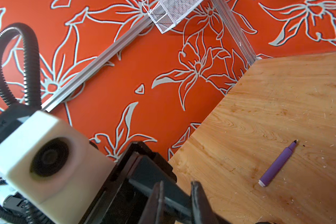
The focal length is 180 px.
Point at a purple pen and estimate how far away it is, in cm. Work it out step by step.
Position in the image: (277, 167)
Endpoints: (261, 185), (297, 141)
Size in pixels = √((297 - 261)² + (185 - 141)²) = 57 px
Actual size ≈ 12.7 cm
Depth = focal length · actual size / size in pixels = 180 · 12.7 / 57 = 40.1 cm
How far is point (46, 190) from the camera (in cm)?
9.2
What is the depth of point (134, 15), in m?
0.664
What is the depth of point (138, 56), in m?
0.677
